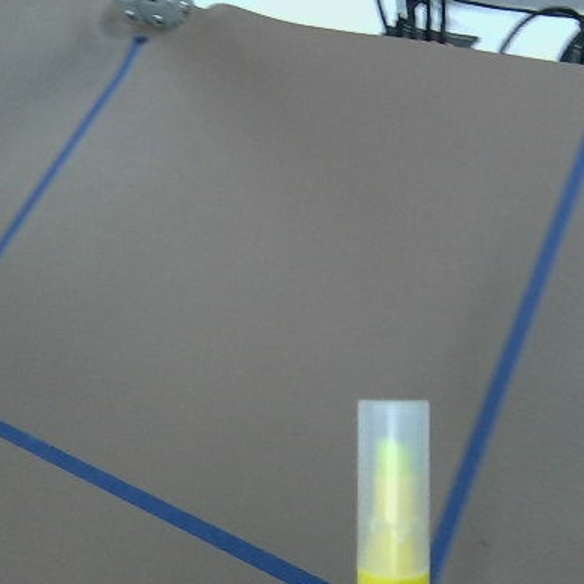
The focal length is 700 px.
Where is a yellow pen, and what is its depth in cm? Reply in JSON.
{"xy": [391, 426], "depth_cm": 15.3}
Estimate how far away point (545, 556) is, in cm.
36.0
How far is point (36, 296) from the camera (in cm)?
52.2
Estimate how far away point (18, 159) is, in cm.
59.9
